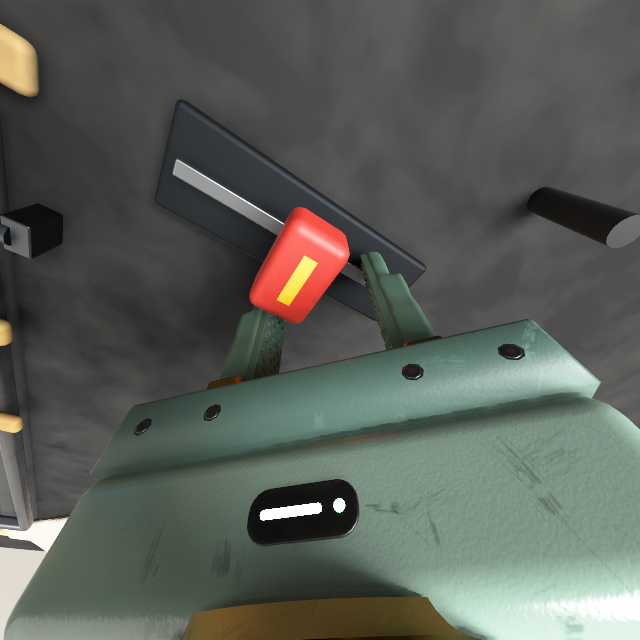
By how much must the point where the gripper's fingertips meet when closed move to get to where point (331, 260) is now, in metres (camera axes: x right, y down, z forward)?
(0.004, -0.001, -0.050)

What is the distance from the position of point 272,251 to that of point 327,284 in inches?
1.02

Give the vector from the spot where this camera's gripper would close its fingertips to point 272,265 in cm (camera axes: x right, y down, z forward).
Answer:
(-2.0, 0.1, -4.8)

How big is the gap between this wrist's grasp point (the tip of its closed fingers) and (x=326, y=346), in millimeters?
71

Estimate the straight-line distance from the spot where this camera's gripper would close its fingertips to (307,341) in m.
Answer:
0.067

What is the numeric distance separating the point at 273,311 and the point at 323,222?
0.144 feet

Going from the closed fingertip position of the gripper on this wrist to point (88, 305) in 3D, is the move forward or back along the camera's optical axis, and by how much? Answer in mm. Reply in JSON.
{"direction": "forward", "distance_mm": 29}

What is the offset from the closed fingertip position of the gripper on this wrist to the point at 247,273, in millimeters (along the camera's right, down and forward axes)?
(-48, -8, 16)

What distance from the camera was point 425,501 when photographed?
0.039 metres

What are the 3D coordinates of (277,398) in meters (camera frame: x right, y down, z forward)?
(-0.010, 0.019, 0.064)

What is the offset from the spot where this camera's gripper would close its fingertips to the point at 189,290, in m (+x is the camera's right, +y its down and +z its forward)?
(-0.088, 0.002, 0.023)

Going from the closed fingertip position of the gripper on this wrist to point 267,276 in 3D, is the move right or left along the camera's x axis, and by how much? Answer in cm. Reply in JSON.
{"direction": "left", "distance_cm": 2.2}

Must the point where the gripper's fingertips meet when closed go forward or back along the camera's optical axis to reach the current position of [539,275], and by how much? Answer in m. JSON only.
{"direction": "forward", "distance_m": 0.019}

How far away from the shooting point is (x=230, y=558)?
0.134 ft

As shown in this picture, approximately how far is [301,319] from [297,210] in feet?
0.153

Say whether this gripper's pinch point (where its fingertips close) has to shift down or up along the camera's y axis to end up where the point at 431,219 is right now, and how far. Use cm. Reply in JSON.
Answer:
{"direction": "up", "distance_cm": 3.5}

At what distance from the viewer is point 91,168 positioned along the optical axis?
13.0cm

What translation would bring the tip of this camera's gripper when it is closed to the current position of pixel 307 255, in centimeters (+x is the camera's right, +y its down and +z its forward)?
(-0.6, -0.3, -5.1)

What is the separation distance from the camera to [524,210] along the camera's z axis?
0.145 metres

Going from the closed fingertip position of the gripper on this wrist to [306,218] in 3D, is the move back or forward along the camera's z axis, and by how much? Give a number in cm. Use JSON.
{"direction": "back", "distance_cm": 5.3}
